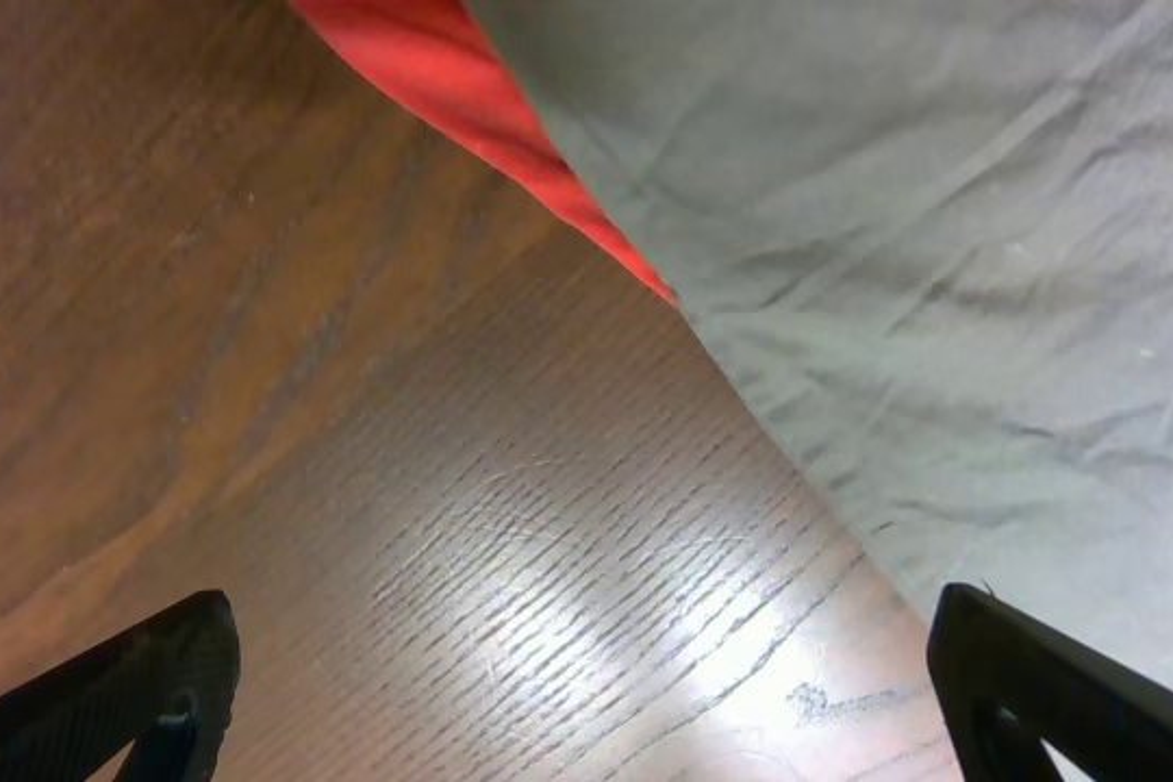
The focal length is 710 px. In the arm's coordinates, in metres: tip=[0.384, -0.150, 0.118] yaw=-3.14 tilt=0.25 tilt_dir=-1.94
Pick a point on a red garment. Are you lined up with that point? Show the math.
Red garment: pixel (413, 42)
Spot straight below the gripper: (542, 422)
Error right in the picture ≈ -0.034 m
Error up in the picture ≈ 0.106 m
Picture right, in the arm's axes = (cos(yaw), sin(yaw)) = (cos(-3.14), sin(-3.14)) = (-1.000, -0.002)
Picture up, in the arm's axes = (-sin(yaw), cos(yaw)) = (0.002, -1.000)
Move = error right × picture right + error up × picture up = -0.034 × (-1.000, -0.002) + 0.106 × (0.002, -1.000) = (0.034, -0.106) m
Target = tip + move = (0.384, -0.150) + (0.034, -0.106) = (0.418, -0.256) m
Distance to move = √(0.034² + (-0.106)²) = 0.111 m
Lined up (within 0.02 m)? 0.111 ≥ 0.02, so no
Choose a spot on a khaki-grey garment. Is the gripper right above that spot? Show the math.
Khaki-grey garment: pixel (939, 192)
Spot straight below the gripper: (542, 422)
Error right in the picture ≈ 0.108 m
Error up in the picture ≈ 0.070 m
Picture right, in the arm's axes = (cos(yaw), sin(yaw)) = (cos(-3.14), sin(-3.14)) = (-1.000, -0.002)
Picture up, in the arm's axes = (-sin(yaw), cos(yaw)) = (0.002, -1.000)
Move = error right × picture right + error up × picture up = 0.108 × (-1.000, -0.002) + 0.070 × (0.002, -1.000) = (-0.108, -0.070) m
Target = tip + move = (0.384, -0.150) + (-0.108, -0.070) = (0.276, -0.220) m
Distance to move = √((-0.108)² + (-0.070)²) = 0.129 m
Lined up (within 0.02 m)? 0.129 ≥ 0.02, so no
